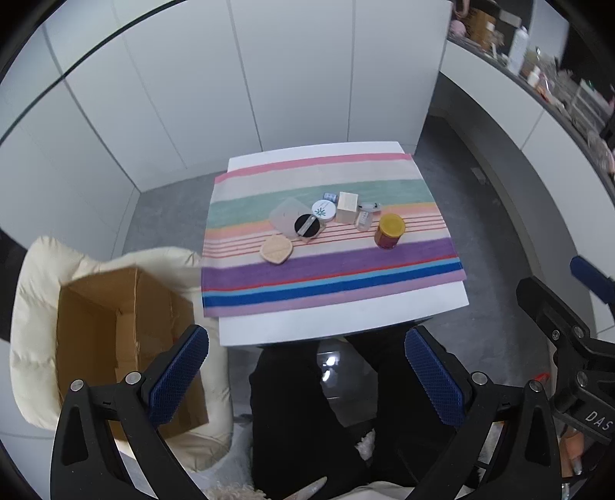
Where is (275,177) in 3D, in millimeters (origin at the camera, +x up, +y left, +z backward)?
(221, 79, -605)

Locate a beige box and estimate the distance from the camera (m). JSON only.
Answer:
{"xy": [347, 208], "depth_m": 0.490}

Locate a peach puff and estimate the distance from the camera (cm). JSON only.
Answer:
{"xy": [276, 249], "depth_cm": 49.5}

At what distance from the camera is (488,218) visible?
1038 millimetres

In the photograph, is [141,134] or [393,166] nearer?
[393,166]

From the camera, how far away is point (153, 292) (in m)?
0.350

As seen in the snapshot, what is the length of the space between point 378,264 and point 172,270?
44.6 centimetres

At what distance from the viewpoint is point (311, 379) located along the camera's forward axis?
0.392m

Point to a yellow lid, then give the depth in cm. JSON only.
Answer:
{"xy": [389, 231], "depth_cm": 45.0}

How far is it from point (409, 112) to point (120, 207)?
1719 mm

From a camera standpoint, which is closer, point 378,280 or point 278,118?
point 378,280

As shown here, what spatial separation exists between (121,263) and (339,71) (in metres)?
1.070

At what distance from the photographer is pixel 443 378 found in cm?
6.9

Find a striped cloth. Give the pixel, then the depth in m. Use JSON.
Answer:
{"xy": [331, 269], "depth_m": 0.486}

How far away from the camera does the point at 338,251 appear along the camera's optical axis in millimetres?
503

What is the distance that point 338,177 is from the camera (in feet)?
1.946

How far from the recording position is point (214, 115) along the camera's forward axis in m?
0.921

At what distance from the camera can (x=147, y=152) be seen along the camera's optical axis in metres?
1.009

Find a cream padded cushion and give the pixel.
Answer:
(42, 269)

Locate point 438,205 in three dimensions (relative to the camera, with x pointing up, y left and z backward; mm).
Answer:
(286, -703, -1083)

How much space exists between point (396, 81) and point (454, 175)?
69.2 centimetres

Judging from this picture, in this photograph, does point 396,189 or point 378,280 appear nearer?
point 378,280

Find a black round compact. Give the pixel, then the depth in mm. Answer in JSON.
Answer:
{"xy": [306, 226], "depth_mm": 486}
